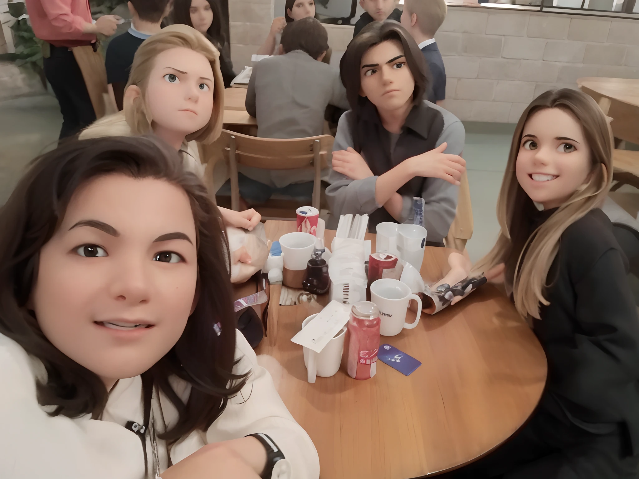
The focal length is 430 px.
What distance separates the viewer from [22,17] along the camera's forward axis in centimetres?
212

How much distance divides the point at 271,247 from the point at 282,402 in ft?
1.88

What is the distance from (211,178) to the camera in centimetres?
206

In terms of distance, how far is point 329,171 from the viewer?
227 centimetres

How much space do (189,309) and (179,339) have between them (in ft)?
0.36

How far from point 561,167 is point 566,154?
29mm

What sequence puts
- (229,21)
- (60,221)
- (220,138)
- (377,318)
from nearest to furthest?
1. (60,221)
2. (377,318)
3. (220,138)
4. (229,21)

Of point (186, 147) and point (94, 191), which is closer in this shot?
point (94, 191)

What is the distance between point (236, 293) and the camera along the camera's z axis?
110 cm

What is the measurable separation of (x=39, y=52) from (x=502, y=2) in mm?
4092

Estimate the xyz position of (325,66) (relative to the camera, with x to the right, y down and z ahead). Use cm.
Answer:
(3, -93, 233)

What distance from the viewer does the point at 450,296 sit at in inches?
43.1

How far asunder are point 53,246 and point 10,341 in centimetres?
11

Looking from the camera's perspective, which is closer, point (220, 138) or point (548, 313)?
point (548, 313)

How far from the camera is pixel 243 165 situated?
199 centimetres

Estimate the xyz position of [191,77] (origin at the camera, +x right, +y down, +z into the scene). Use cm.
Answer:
(-35, -44, 117)

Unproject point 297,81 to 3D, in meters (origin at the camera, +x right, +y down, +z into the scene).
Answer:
(-0.11, -0.83, 2.28)

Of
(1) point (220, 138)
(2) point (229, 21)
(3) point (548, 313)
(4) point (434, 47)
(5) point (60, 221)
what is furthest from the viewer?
(2) point (229, 21)

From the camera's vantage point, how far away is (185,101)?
45.9 inches

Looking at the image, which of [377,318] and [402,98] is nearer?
[377,318]

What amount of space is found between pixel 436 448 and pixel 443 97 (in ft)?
7.52

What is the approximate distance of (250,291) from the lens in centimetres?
110

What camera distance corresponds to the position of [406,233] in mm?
1240
